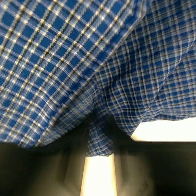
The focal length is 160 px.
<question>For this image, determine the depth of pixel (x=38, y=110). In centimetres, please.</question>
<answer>It's about 8.7 cm away.</answer>
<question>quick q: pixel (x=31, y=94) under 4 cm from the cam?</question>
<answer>no</answer>
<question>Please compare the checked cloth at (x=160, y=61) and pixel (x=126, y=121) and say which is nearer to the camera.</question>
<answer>The checked cloth at (x=160, y=61) is in front.</answer>
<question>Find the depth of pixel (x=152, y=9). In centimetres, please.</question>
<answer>Pixel (x=152, y=9) sits about 10.8 cm away.</answer>
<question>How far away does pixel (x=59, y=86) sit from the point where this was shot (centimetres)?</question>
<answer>I'd estimate 8.3 cm.</answer>
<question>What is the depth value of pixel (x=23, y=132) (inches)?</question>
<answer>Looks like 3.6 in.</answer>
